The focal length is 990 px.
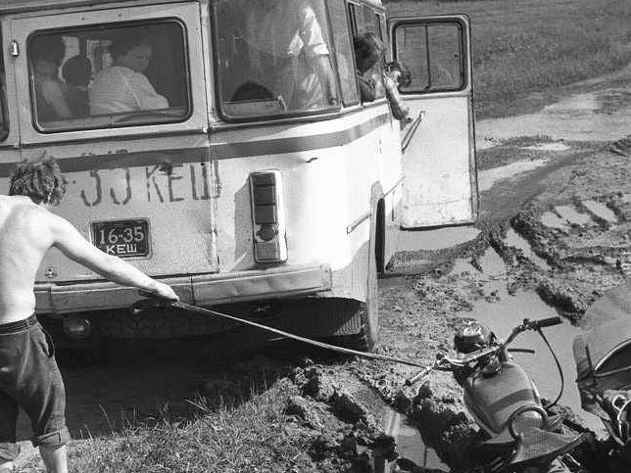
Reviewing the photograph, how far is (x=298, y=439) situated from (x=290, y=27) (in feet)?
7.77

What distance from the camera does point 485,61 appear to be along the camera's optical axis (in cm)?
3194

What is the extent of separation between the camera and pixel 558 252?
9935 millimetres

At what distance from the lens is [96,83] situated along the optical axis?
5.96 metres

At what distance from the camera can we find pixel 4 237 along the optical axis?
443 centimetres

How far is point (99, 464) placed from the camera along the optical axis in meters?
5.07

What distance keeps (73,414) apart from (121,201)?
1.48m

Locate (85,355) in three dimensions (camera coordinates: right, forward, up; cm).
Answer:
(-174, 737, -90)

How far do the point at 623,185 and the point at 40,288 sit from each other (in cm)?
914

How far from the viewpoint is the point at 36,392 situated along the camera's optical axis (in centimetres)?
457

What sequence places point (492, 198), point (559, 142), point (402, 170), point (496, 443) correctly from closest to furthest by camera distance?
point (496, 443) < point (402, 170) < point (492, 198) < point (559, 142)

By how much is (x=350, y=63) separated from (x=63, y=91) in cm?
190

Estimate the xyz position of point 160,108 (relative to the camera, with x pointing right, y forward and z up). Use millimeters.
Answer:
(-931, 5899, 770)

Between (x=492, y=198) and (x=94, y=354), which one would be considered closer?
(x=94, y=354)

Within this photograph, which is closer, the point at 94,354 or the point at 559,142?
the point at 94,354

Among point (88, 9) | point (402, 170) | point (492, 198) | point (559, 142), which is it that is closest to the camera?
point (88, 9)

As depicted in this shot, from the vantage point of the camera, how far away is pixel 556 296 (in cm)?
848

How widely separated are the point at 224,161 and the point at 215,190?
18cm

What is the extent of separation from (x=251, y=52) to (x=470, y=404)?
2588 millimetres

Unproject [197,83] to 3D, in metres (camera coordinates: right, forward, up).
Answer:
(-0.70, 5.84, 0.91)

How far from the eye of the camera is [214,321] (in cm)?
611

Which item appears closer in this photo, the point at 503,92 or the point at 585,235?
the point at 585,235

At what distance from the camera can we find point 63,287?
19.4ft
